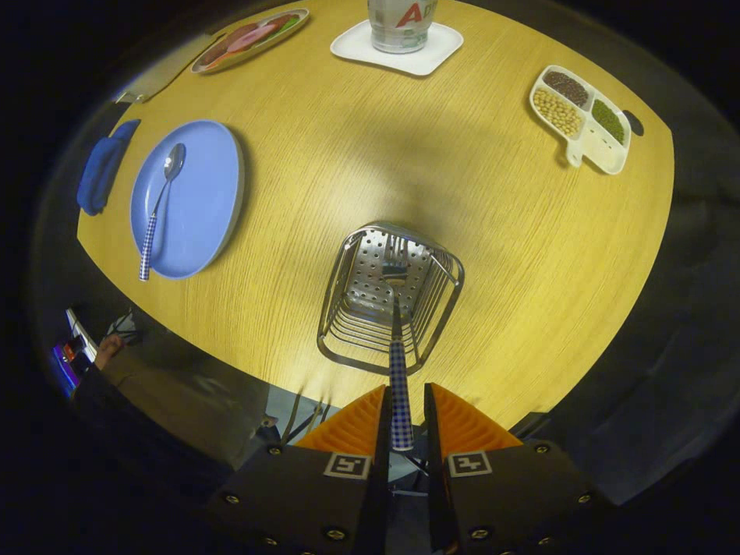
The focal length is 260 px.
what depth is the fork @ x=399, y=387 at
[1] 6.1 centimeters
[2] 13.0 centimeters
2
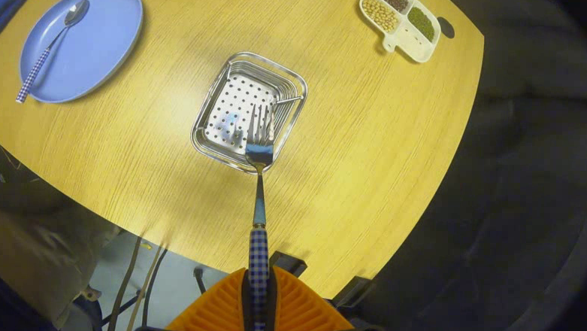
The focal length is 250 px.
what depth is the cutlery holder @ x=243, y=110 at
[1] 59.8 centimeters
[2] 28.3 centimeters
2
